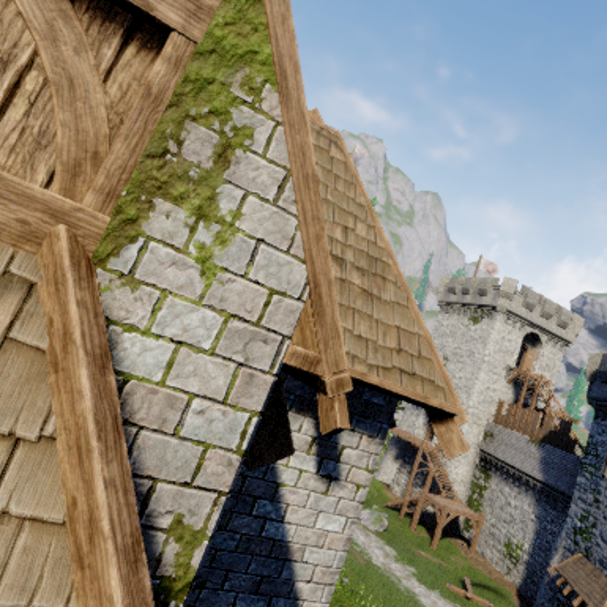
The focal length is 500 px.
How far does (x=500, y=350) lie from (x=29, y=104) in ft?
161

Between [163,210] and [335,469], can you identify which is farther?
[335,469]

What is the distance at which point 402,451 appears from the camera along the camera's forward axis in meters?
53.1

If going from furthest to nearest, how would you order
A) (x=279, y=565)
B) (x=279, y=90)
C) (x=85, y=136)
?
(x=279, y=565), (x=279, y=90), (x=85, y=136)

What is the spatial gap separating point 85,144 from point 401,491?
52861mm

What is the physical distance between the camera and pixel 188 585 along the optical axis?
95.2 inches

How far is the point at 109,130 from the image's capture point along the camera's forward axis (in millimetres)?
2253

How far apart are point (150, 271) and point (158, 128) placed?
620mm

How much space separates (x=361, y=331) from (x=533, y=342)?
49509 millimetres

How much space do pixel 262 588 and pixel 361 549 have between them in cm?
3207

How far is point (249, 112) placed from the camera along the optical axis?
2.35 meters

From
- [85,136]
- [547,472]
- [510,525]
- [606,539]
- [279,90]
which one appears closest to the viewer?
[85,136]

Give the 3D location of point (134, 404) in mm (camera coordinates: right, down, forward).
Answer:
(-683, 407, 2283)

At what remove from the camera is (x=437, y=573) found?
35190 mm

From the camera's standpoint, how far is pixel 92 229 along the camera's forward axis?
85.8 inches

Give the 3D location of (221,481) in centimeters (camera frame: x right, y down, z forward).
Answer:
(-35, 79, 243)

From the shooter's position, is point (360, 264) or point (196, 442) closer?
point (196, 442)

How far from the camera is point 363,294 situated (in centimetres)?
612

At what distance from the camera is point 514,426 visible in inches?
1692

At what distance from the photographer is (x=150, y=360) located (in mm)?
2291

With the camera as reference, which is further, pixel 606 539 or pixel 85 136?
pixel 606 539

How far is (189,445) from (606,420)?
3291cm

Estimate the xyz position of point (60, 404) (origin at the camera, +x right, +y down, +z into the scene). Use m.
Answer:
(-0.81, 0.33, 1.91)
